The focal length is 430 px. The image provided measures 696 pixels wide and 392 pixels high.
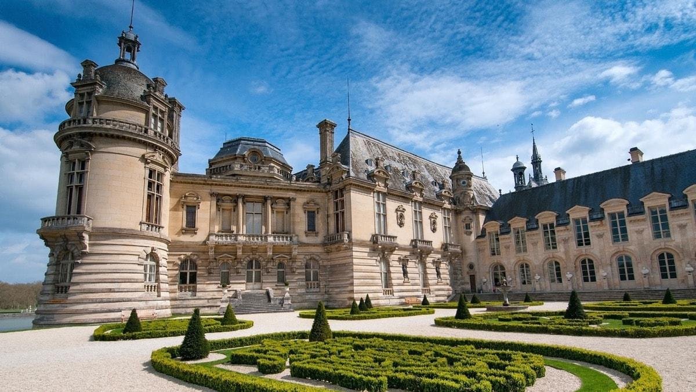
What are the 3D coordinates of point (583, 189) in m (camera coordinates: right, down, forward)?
(23.30, -0.69, 42.53)

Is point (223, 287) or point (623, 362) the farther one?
point (223, 287)

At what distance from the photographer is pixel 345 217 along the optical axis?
37.7 meters

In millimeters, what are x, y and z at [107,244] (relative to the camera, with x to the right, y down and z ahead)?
(-15559, 3108, 27719)

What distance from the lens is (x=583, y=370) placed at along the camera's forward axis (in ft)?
34.7

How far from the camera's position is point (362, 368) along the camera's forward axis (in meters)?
10.3

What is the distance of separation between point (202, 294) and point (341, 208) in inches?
535

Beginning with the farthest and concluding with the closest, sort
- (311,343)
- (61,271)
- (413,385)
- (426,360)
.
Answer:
(61,271) > (311,343) > (426,360) > (413,385)

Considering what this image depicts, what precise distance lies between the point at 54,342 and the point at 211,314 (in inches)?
559

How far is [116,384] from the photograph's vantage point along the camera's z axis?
10.4 metres

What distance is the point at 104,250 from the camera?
27.6m

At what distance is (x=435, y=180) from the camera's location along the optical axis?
50.4m

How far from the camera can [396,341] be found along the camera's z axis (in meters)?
14.9

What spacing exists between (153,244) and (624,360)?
28.7 metres

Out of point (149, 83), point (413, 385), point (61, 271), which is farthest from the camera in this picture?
point (149, 83)

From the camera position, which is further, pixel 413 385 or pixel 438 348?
pixel 438 348

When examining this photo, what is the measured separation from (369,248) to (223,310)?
43.8 ft

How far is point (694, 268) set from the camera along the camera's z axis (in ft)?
110

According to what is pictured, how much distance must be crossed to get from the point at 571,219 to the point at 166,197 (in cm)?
3627

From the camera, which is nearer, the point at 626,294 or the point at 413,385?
the point at 413,385

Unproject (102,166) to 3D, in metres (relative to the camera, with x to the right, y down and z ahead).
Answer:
(-16.44, -1.98, 28.80)

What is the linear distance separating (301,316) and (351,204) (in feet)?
42.4

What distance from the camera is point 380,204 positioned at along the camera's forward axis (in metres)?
40.6
